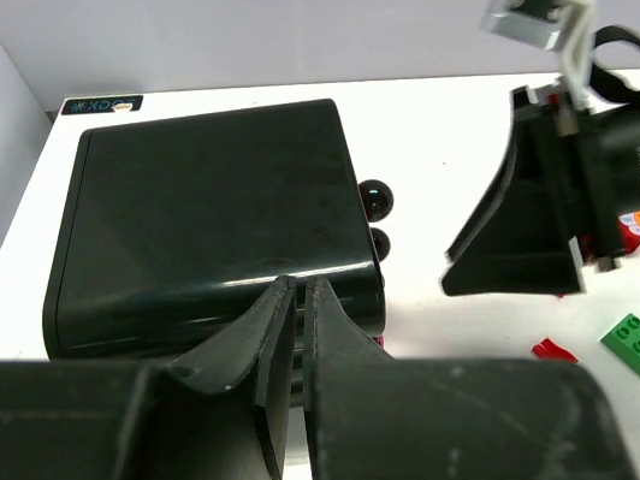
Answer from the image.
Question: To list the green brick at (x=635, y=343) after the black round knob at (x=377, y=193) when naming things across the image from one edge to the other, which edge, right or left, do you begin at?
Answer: Left

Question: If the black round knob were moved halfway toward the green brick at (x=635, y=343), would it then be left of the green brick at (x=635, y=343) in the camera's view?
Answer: Yes

